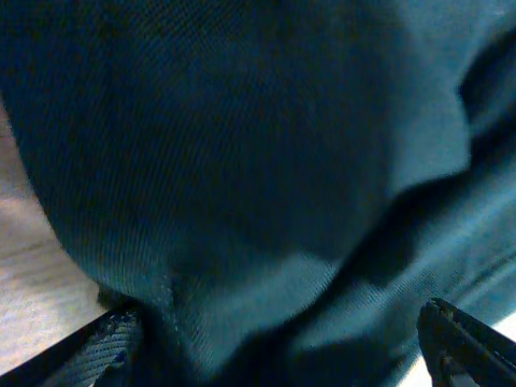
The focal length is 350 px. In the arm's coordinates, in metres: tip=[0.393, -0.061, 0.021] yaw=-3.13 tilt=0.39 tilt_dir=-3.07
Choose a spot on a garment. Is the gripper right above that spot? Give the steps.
Garment: pixel (314, 162)
Spot straight below the gripper: (255, 270)
Error right in the image ≈ 0.022 m
Error up in the image ≈ 0.033 m
Image right, in the arm's axes = (cos(yaw), sin(yaw)) = (cos(-3.13), sin(-3.13)) = (-1.000, -0.012)
Image up, in the arm's axes = (-sin(yaw), cos(yaw)) = (0.012, -1.000)
Move = error right × image right + error up × image up = 0.022 × (-1.000, -0.012) + 0.033 × (0.012, -1.000) = (-0.022, -0.033) m
Goal = tip + move = (0.393, -0.061) + (-0.022, -0.033) = (0.371, -0.094) m
Distance to move = √((-0.022)² + (-0.033)²) = 0.040 m
Lined up (within 0.02 m)? 0.040 ≥ 0.02, so no
